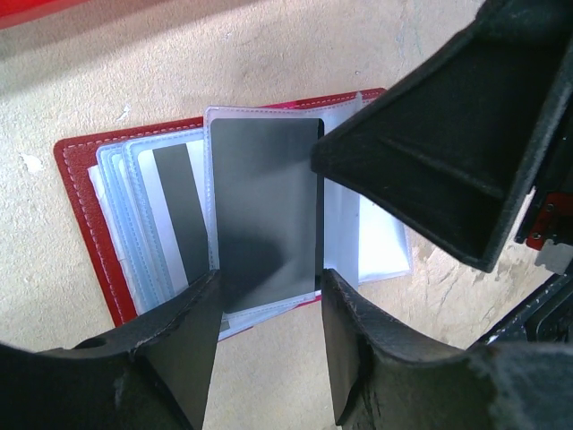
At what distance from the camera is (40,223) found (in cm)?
12.8

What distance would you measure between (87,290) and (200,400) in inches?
2.75

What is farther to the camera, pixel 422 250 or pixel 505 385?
pixel 422 250

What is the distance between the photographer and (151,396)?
0.07 meters

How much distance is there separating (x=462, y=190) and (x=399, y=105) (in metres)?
0.03

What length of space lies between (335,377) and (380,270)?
113mm

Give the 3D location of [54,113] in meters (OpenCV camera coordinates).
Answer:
(-0.086, -0.038, 0.125)

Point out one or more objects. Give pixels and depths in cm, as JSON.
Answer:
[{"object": "black card", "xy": [266, 202], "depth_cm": 15.6}]

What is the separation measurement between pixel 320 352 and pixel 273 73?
0.15m

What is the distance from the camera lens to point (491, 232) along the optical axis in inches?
3.85

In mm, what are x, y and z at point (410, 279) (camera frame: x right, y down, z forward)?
(79, 41, 231)

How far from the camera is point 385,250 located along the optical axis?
208 millimetres

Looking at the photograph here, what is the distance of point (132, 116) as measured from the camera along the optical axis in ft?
0.45

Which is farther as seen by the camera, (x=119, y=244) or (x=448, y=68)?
(x=119, y=244)

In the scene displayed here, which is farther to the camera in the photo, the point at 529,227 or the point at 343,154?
the point at 343,154

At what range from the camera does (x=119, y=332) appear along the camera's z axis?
0.08 meters

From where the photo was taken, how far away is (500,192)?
0.302 feet

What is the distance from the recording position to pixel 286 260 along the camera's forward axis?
165 mm
